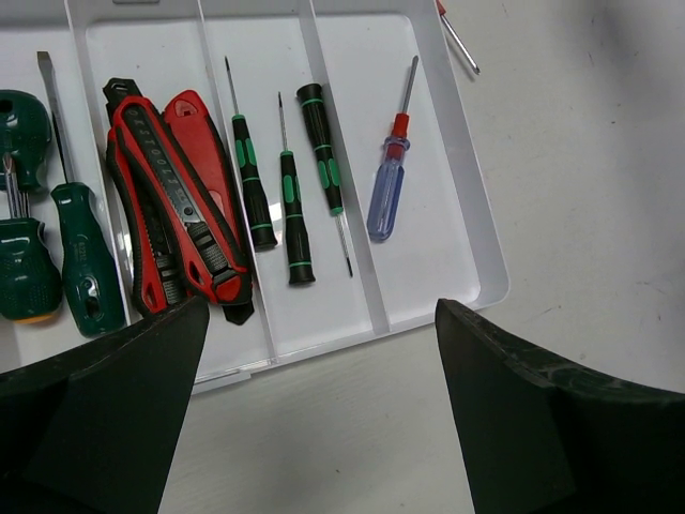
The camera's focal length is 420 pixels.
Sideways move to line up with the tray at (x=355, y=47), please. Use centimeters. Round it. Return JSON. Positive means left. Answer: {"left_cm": -2}
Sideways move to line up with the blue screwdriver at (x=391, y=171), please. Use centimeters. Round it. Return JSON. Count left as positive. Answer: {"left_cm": -5}
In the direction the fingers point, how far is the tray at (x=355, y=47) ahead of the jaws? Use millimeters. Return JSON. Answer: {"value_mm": 275}
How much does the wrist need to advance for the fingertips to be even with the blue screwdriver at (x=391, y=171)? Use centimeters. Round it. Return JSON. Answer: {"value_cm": 18}
